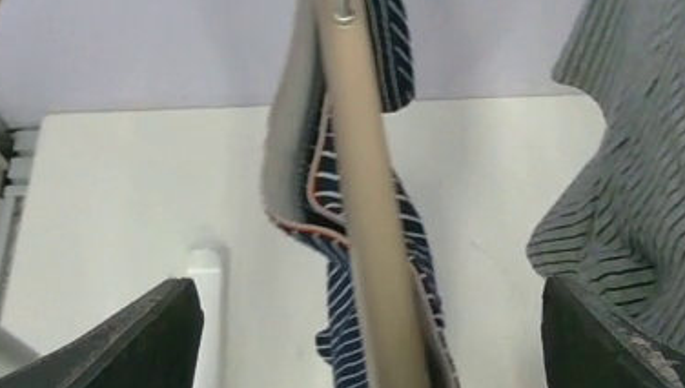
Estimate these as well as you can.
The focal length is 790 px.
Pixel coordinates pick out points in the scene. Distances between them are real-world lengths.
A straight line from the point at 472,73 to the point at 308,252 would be 22 centimeters long.
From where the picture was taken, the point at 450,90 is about 72 centimeters away.
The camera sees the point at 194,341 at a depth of 14 centimeters.
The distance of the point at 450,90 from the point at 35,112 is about 39 centimeters.
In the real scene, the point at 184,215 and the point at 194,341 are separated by 56 centimeters, point to point.
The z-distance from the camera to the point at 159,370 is 12 centimeters.
